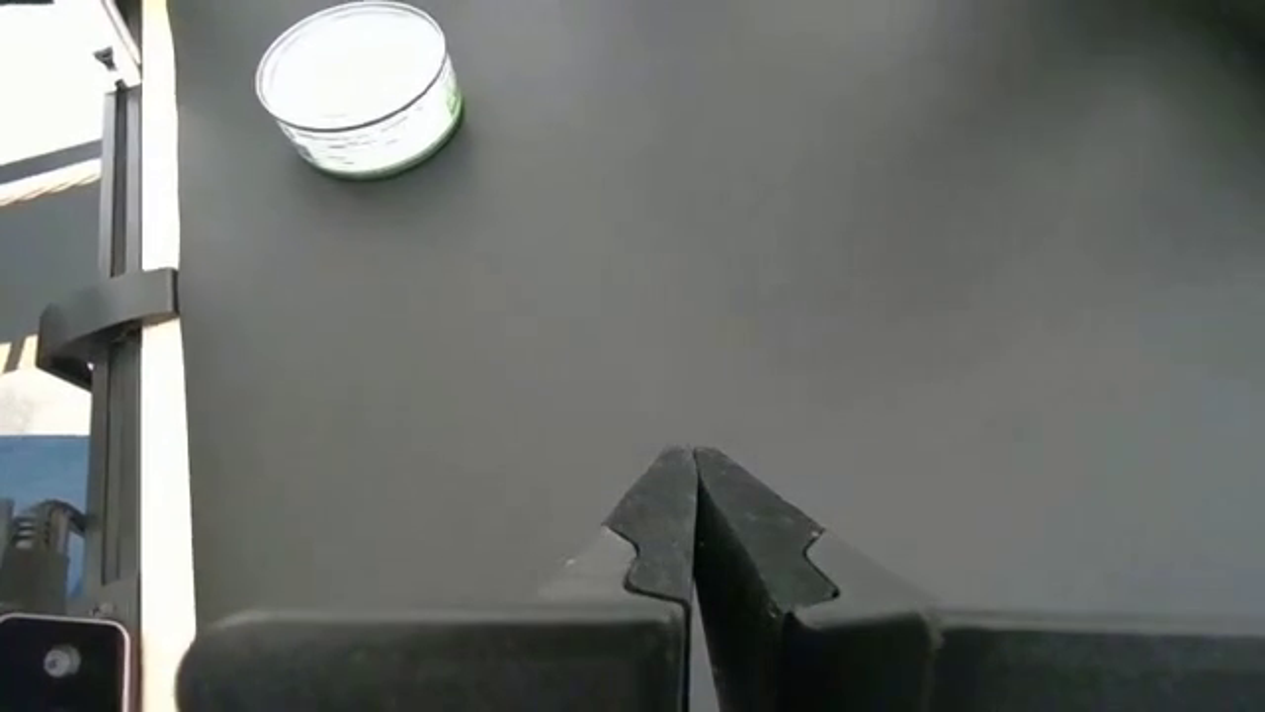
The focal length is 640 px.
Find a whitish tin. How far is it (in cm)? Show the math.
Location: (360, 89)
Opposite edges: (272, 115), (451, 65)
Span in pixels = √((451 − 272)² + (115 − 65)²) = 186 px
Actual span ≈ 8.0 cm
Distance from the camera = focal length × actual span ÷ span in pixels = 640 × 8.0 ÷ 186 = 27.5 cm
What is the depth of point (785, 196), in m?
0.28
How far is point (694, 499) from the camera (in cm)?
8.4
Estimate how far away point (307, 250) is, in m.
0.28
